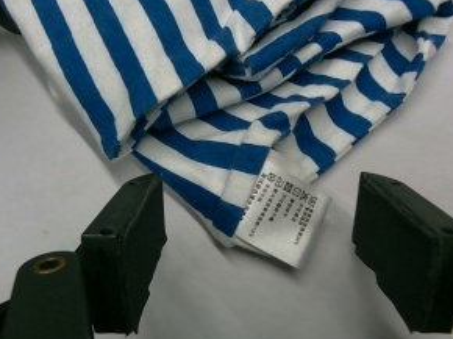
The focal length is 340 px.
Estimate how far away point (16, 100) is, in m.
0.156
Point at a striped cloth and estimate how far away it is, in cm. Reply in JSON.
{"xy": [211, 75], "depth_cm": 13.3}
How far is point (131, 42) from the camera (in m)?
0.125
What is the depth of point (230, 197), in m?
0.116
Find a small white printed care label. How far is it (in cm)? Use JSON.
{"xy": [288, 206], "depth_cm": 11.6}
